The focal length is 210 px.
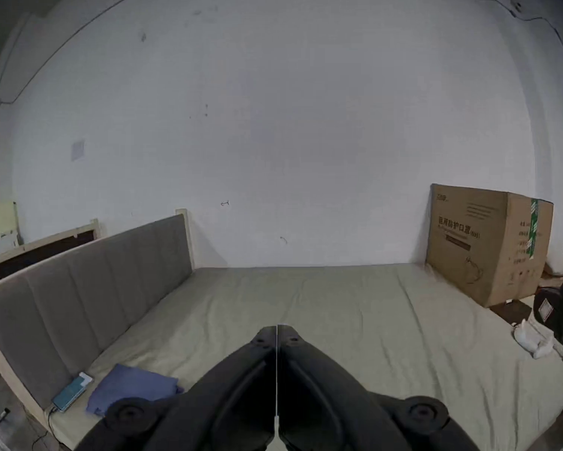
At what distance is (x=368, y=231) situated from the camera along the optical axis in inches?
45.70

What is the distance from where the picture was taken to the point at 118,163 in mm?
1150

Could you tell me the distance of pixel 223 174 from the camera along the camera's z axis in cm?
114.9

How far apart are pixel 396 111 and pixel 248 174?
945mm

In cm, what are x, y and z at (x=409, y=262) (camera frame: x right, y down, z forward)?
(80.6, 21.8, 117.4)

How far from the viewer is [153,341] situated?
1.829 feet

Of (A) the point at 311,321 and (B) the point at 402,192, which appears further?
(B) the point at 402,192

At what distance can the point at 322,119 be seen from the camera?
1.06 meters

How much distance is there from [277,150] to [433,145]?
0.96 metres

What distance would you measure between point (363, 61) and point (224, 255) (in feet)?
4.77

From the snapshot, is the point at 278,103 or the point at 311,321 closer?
the point at 311,321

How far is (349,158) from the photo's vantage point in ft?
3.60

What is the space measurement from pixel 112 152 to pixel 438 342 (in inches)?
79.45

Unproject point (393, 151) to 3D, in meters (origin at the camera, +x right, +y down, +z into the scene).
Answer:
(0.641, -0.430, 1.069)

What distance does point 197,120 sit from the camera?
3.584 ft

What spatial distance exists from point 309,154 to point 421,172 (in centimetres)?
68.6

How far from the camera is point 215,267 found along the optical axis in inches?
49.25

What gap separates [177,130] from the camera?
1.11 meters

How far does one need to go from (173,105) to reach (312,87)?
0.83m

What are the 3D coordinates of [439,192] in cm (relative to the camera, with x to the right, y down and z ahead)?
(91.9, -20.8, 101.5)

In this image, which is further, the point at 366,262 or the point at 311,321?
the point at 366,262
